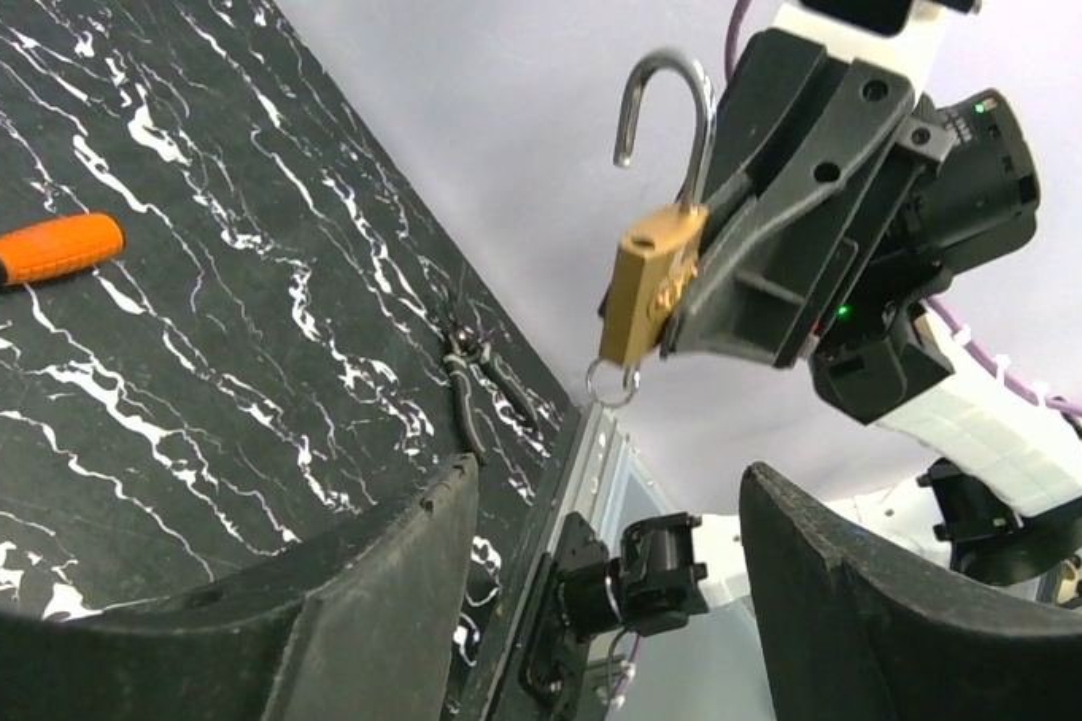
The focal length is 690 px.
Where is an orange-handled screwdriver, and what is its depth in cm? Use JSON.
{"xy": [50, 250], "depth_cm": 34.2}
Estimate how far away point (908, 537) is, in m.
0.53
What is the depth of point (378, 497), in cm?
49.9
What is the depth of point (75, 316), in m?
0.36
